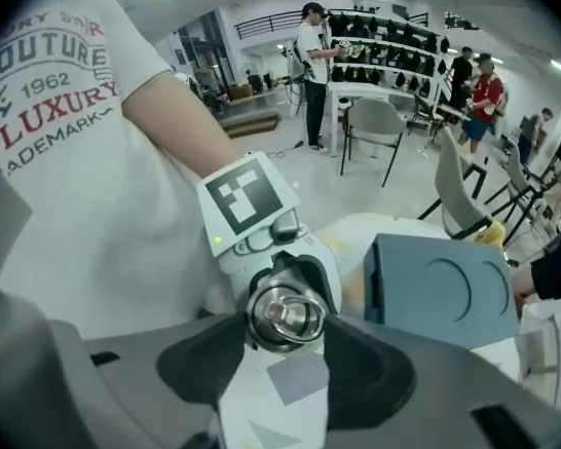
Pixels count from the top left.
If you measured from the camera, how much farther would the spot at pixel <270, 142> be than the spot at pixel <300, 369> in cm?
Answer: 208.5
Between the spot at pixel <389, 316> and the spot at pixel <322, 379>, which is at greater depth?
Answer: spot at pixel <322, 379>
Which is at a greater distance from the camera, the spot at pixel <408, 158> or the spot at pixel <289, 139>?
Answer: spot at pixel <289, 139>
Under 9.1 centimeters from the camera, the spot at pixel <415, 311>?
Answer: no
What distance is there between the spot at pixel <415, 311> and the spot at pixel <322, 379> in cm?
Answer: 14.9
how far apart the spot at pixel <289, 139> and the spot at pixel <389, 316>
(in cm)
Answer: 249.9
